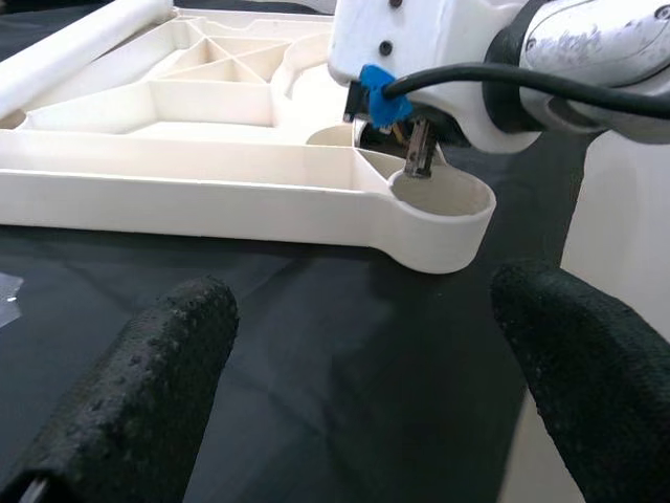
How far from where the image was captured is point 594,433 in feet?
0.225

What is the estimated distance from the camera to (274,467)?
154mm

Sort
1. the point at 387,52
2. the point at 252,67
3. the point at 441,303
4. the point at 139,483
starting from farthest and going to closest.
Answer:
the point at 252,67 → the point at 441,303 → the point at 387,52 → the point at 139,483

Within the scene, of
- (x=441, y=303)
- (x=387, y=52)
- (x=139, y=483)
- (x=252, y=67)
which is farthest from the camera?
(x=252, y=67)

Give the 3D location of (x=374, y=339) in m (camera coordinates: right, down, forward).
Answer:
(0.017, 0.040, 0.201)

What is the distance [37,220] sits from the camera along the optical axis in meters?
0.242

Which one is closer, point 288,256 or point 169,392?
point 169,392

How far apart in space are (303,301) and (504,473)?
114mm

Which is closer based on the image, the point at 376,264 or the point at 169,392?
the point at 169,392

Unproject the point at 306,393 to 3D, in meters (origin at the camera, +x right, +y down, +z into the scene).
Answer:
(-0.013, 0.057, 0.176)

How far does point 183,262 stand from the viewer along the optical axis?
228mm

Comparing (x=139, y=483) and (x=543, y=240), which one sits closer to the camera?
(x=139, y=483)

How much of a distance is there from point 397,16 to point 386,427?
16.5cm

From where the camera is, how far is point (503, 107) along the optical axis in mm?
179

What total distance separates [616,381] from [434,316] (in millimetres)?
154

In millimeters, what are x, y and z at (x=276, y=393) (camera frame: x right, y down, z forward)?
(-25, 57, 175)

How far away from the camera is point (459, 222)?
213mm

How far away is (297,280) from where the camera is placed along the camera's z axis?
0.738 feet

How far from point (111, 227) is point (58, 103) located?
13.0 centimetres

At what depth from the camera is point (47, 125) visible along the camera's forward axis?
28.5 cm

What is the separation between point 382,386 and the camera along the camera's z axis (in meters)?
0.186

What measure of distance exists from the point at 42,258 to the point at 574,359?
0.249 m

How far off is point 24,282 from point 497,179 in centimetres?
31.8
